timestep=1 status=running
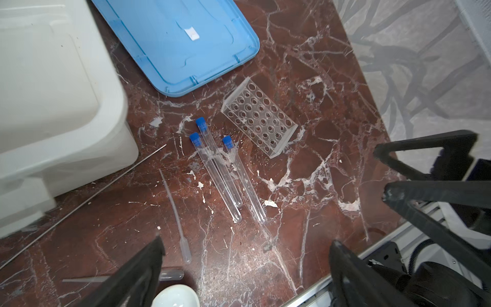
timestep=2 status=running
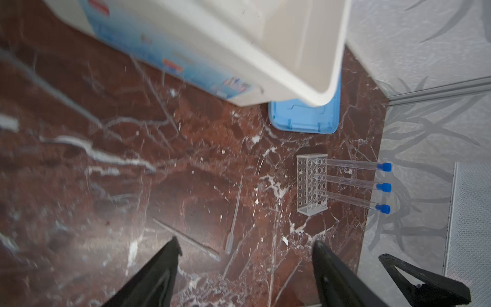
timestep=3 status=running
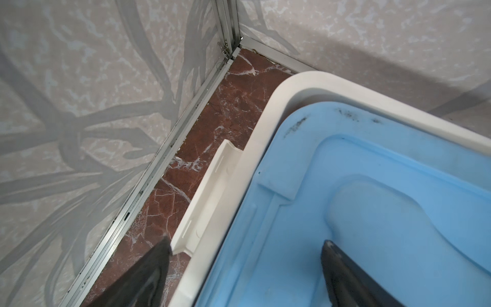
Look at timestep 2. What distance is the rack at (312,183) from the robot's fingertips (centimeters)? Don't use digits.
Thirty-six centimetres
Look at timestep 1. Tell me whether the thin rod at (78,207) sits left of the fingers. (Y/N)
Y
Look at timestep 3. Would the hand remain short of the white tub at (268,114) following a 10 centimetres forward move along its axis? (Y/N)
N
